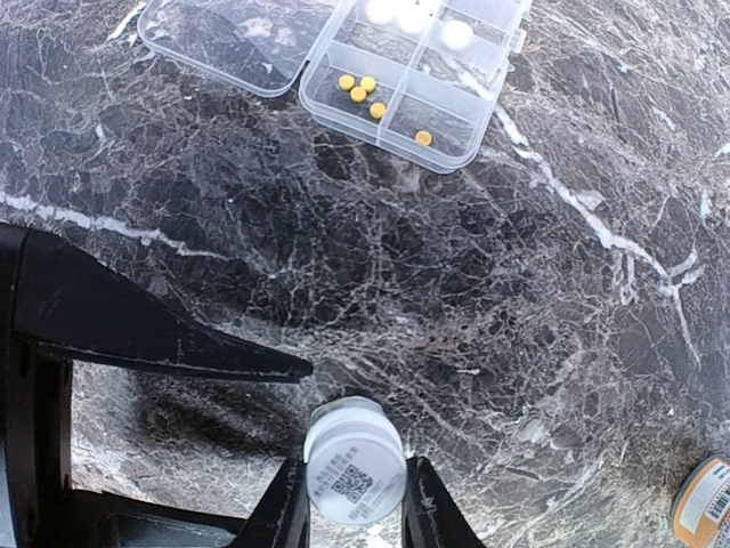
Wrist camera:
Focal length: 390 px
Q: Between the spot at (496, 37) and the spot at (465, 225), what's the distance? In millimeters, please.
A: I get 82 mm.
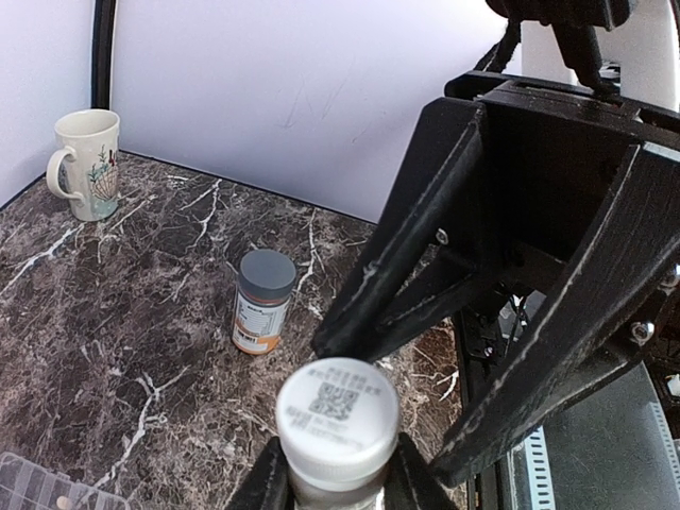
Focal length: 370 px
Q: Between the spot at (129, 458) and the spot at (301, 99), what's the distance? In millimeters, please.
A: I get 567 mm.
